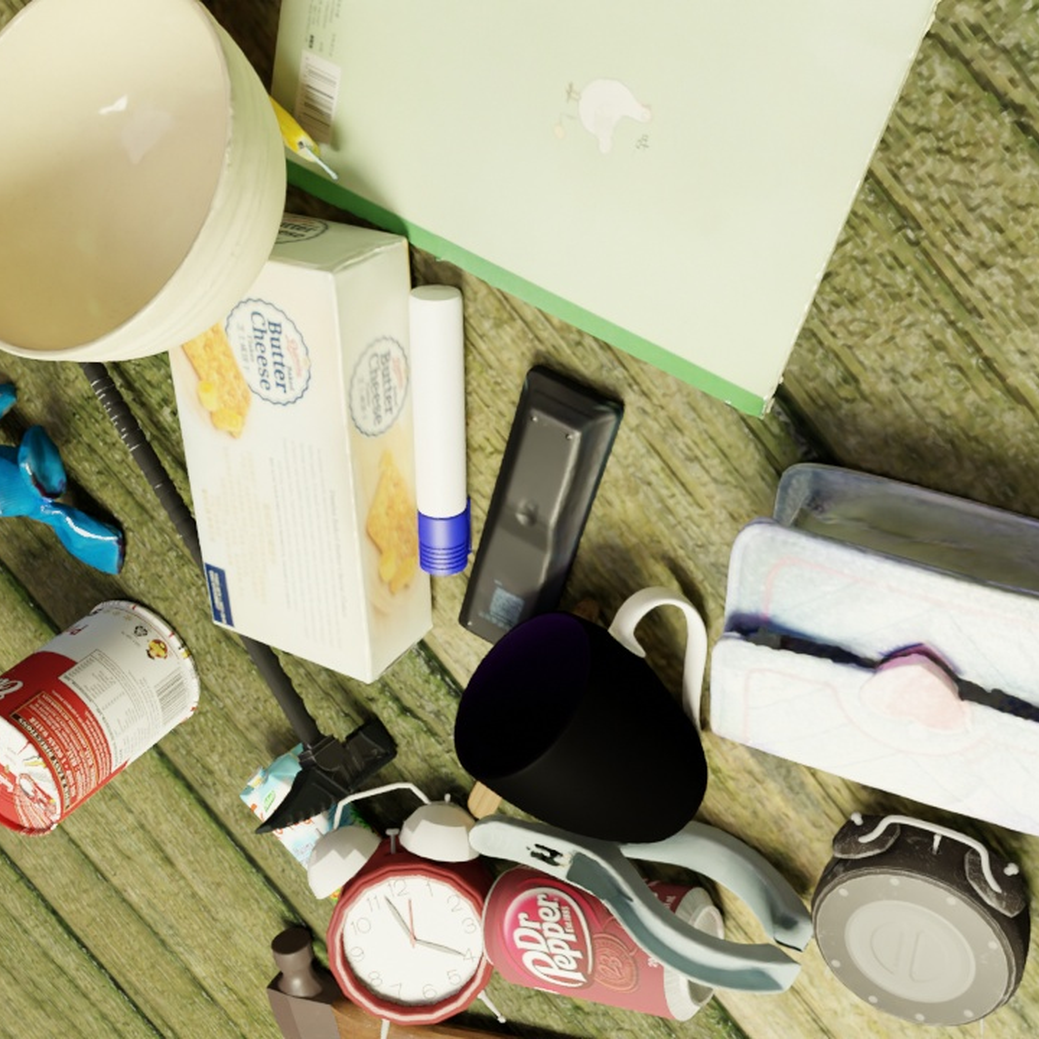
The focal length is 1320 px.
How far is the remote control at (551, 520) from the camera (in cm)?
60.1
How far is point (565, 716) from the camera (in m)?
0.550
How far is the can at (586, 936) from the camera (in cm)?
67.3
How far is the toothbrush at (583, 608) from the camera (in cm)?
66.2
